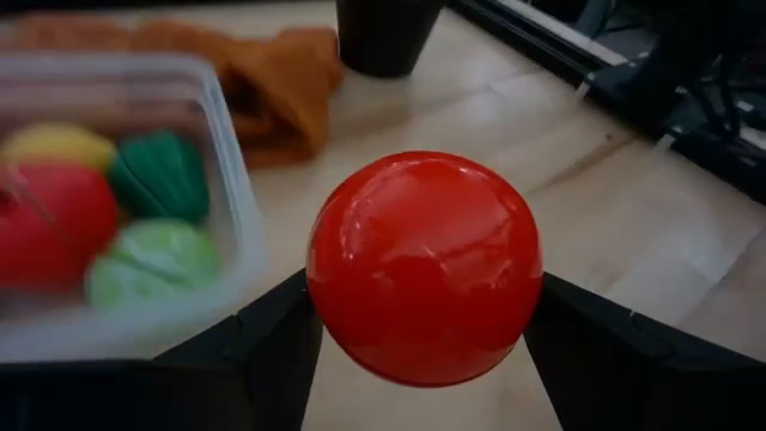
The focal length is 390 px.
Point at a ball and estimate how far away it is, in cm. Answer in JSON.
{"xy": [421, 266], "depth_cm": 6.9}
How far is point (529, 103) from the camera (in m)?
0.42
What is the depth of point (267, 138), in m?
0.27
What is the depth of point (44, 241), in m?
0.16
